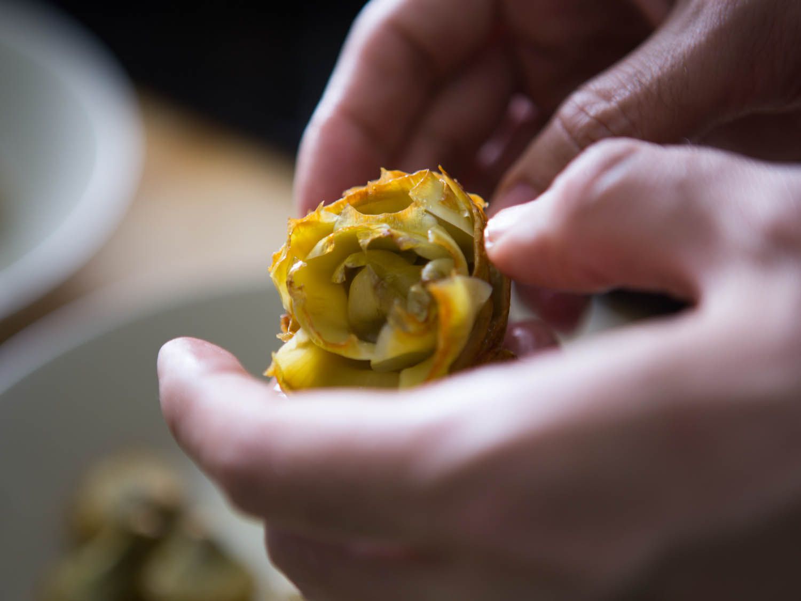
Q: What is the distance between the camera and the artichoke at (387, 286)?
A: about 19.2 cm
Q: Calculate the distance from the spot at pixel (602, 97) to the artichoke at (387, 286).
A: about 6.7 cm
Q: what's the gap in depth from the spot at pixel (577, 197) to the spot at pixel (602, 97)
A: about 5.6 cm
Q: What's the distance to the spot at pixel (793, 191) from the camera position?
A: about 16.3 cm
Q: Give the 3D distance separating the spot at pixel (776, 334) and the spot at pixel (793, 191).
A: about 2.3 cm
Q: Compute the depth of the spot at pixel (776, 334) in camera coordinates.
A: about 15.2 cm
